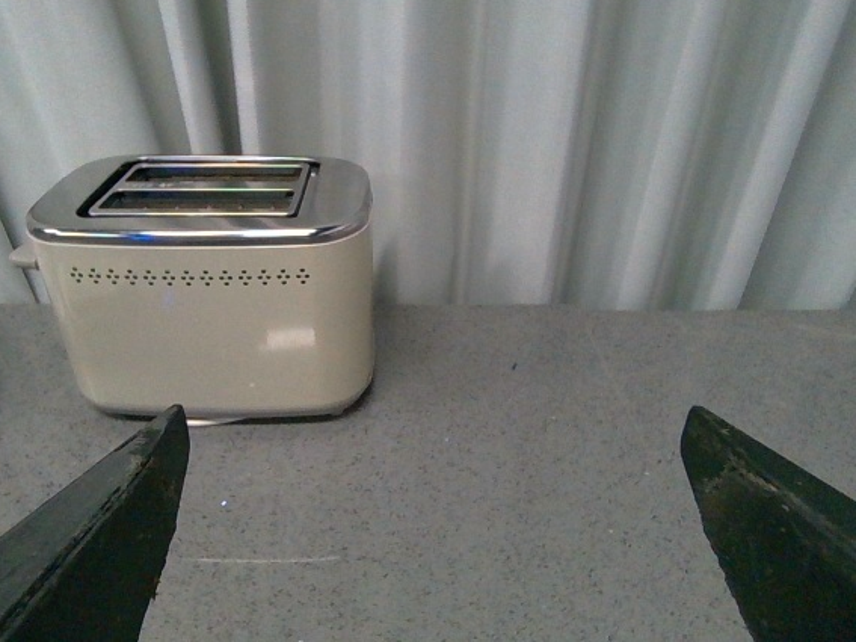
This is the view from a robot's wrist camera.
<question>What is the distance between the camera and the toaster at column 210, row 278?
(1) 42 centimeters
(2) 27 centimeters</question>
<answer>1</answer>
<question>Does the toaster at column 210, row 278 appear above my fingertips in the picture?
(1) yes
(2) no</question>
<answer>1</answer>
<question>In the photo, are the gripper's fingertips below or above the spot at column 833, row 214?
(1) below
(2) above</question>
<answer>1</answer>
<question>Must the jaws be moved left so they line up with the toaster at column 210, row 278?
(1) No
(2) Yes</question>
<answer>2</answer>
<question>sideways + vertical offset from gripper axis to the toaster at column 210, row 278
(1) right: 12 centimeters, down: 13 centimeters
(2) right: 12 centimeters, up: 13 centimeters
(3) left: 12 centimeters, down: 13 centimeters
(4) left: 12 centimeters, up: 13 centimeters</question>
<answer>3</answer>
